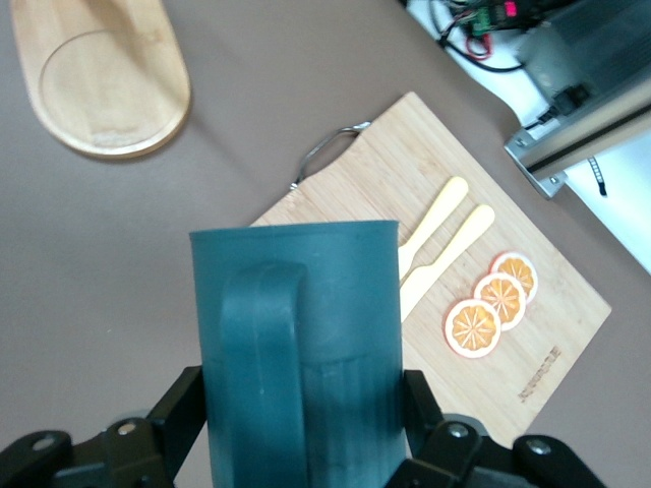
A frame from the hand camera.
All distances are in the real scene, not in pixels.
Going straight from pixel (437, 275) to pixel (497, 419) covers 151 millimetres.
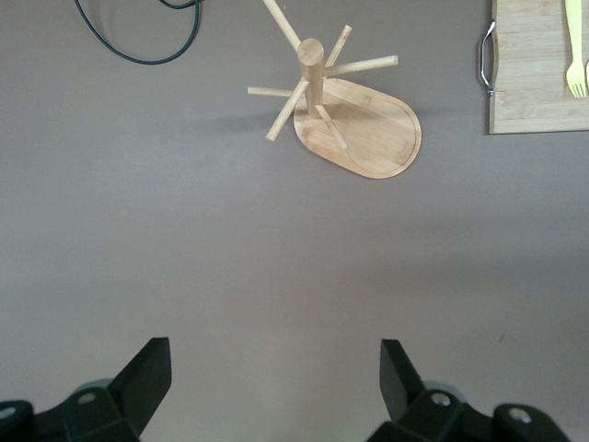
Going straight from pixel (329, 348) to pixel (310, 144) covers 370 millimetres.
